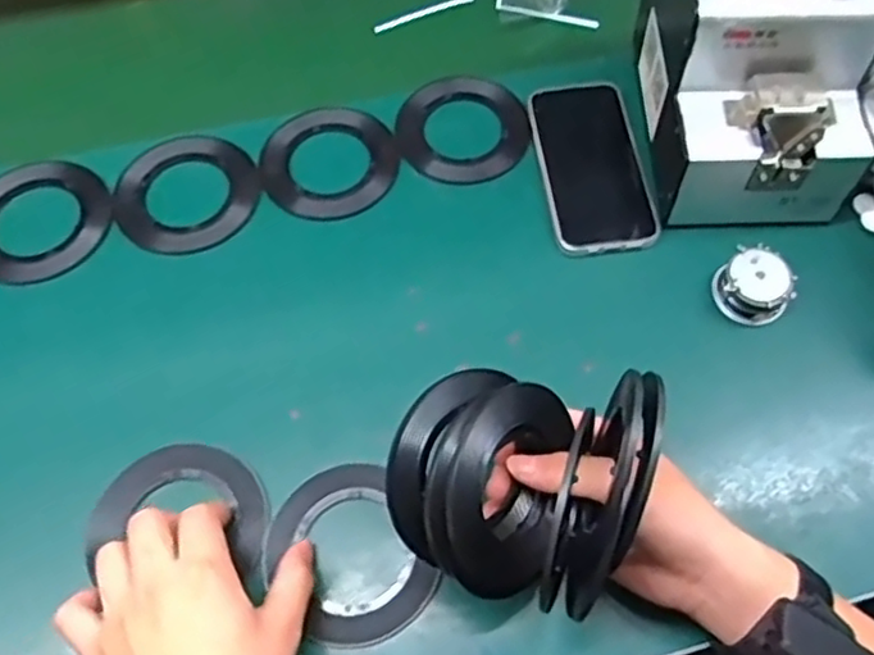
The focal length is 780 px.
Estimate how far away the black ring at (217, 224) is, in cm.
56.6
